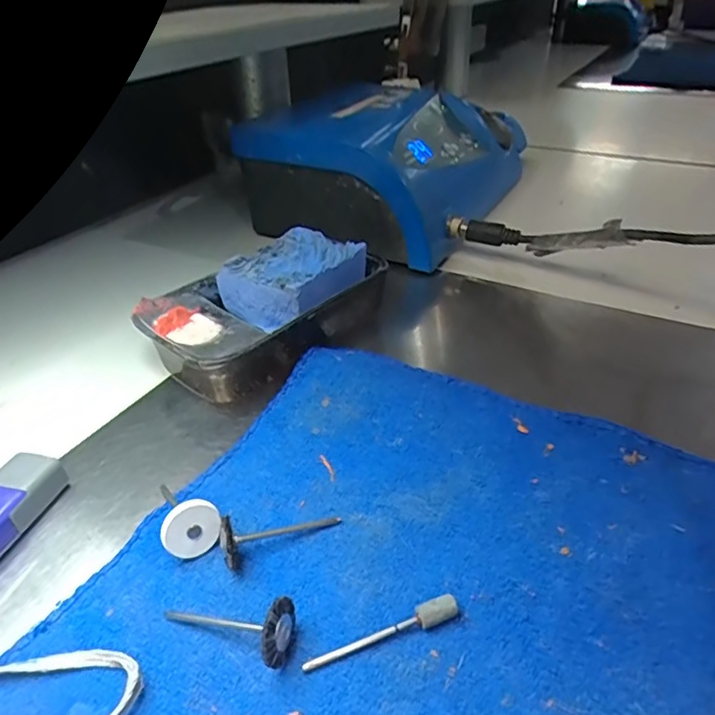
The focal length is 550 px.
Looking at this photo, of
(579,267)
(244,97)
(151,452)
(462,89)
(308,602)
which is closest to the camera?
(308,602)

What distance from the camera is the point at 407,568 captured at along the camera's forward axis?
185 millimetres

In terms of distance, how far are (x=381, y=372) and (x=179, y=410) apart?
3.84 inches

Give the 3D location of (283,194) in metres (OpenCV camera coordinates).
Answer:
(-0.053, -0.116, 0.392)

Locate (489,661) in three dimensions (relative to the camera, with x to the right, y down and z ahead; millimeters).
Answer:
(39, 88, 161)

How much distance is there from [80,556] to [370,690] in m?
0.112

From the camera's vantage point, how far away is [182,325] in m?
0.271

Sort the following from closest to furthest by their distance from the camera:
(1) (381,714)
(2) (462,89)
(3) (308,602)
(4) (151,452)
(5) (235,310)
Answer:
(1) (381,714)
(3) (308,602)
(4) (151,452)
(5) (235,310)
(2) (462,89)

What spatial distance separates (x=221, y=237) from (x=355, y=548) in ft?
1.005

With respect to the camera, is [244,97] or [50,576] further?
[244,97]

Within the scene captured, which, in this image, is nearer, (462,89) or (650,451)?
(650,451)

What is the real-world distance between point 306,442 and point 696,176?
53.9 cm

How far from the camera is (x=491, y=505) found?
207 millimetres

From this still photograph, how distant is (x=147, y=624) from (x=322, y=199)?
282mm

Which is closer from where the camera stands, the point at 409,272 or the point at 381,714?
the point at 381,714

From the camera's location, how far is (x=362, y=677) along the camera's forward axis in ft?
0.518

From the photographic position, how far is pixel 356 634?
169 millimetres

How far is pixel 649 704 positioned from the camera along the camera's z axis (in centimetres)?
15.1

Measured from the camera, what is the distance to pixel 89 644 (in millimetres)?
168

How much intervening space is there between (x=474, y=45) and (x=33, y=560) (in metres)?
1.248

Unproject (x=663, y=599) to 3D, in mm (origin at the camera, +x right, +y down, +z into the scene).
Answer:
(96, 76, 174)

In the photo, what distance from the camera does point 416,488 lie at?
0.704ft

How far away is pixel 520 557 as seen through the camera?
0.188 metres
